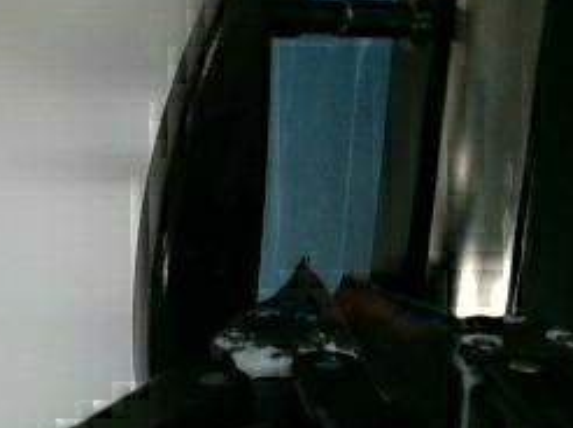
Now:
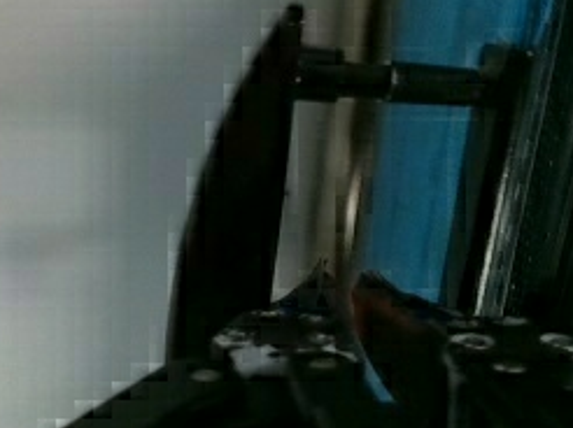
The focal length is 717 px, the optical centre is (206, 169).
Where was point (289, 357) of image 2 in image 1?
on the gripper
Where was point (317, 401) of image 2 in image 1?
on the gripper
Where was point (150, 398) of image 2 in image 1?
on the gripper
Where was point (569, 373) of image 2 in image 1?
on the gripper
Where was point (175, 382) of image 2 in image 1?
on the gripper
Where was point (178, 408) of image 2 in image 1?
on the gripper
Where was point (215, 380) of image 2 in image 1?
on the gripper
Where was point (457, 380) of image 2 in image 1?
on the gripper
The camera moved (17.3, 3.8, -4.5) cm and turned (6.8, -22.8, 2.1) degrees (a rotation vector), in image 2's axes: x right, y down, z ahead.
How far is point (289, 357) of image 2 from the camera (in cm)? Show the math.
Match in image 1: it moves with the camera, so can't triangulate
Estimated depth: about 11.7 cm
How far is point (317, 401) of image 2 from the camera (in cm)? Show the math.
Match in image 1: it moves with the camera, so can't triangulate
Estimated depth: about 10.1 cm
